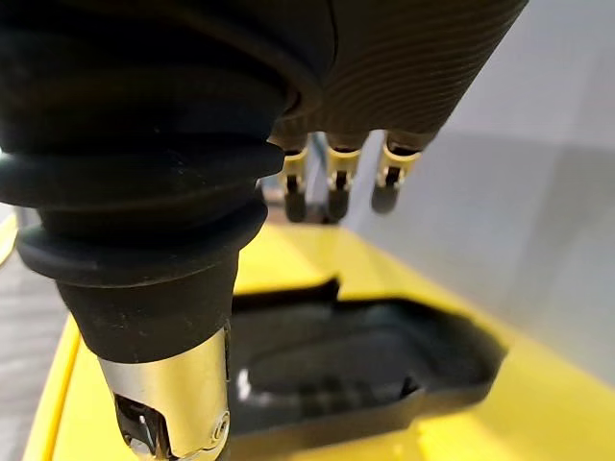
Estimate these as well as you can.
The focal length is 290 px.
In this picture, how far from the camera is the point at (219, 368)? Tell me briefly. 3.1 inches, roughly.
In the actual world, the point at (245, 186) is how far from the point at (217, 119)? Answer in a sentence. That's roughly 0.6 inches.
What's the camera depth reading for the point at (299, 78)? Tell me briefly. Maybe 2.2 inches.
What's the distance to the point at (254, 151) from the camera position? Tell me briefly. Somewhere near 2.2 inches.
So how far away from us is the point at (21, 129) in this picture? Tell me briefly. 1.6 inches.
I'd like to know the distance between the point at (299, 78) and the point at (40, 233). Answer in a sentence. My estimate is 2.2 inches.
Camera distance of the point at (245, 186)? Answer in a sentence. I'd say 2.4 inches.
